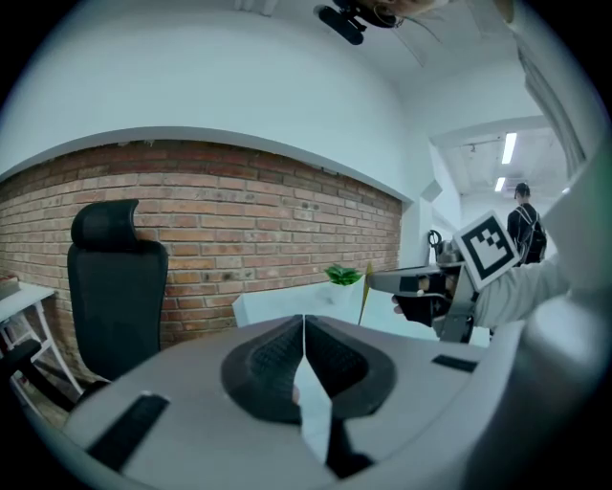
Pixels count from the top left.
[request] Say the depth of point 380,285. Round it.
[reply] around 18 cm
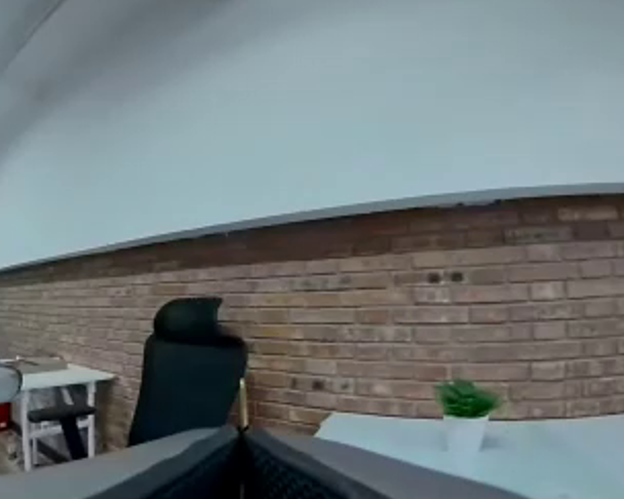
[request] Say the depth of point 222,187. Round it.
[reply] around 115 cm
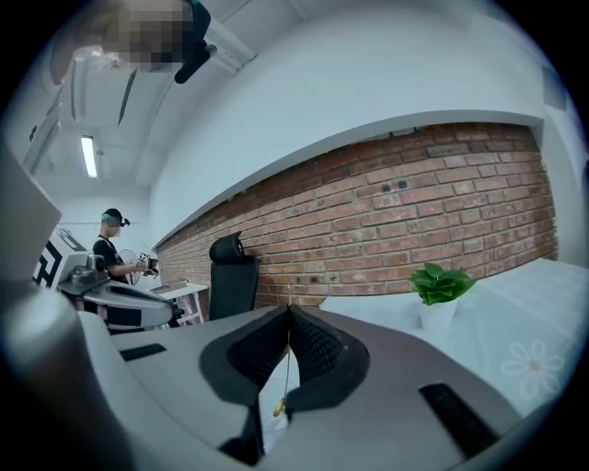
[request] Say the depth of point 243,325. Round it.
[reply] around 8 cm
